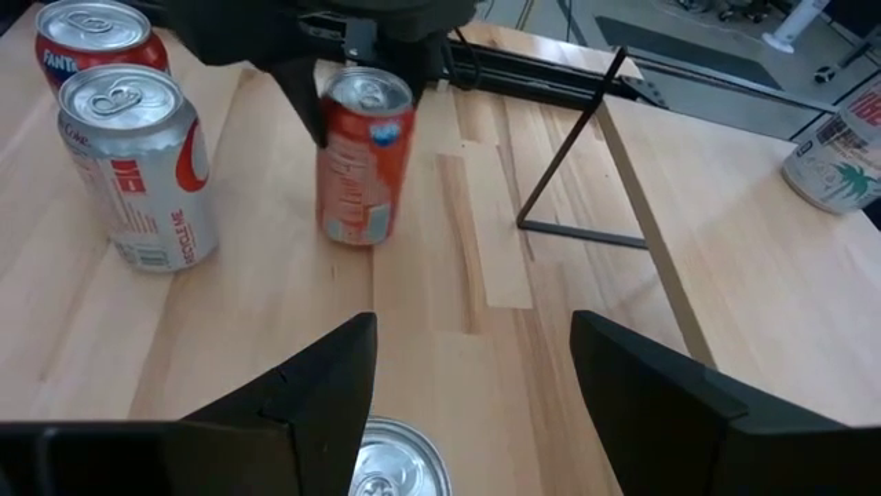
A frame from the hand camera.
<question>With a barrier placed midway between the red can at [92, 33] and the silver can at [399, 466], which side of it in the image, left or right, would the arm reach to grab the red can at [92, 33]?</question>
<answer>Left</answer>
<question>As the camera sees it, on which side, left or right, is the silver can at [399, 466] free to be touched without a sideways swipe also catching the red can at [92, 33]?</question>
<answer>Right</answer>
<question>If the silver can at [399, 466] gets picked up only if it is not farther from the camera than the red can at [92, 33], does the silver can at [399, 466] get picked up?</question>
<answer>Yes</answer>
<question>Moving at the same steady speed straight from the camera, which could the gripper reach first, the red can at [92, 33] or the silver can at [399, 466]?</question>
<answer>The silver can</answer>
<question>With pixel rows counted downward from the top edge, which has the larger row number, the red can at [92, 33] or the silver can at [399, 466]?</question>
<answer>The silver can</answer>
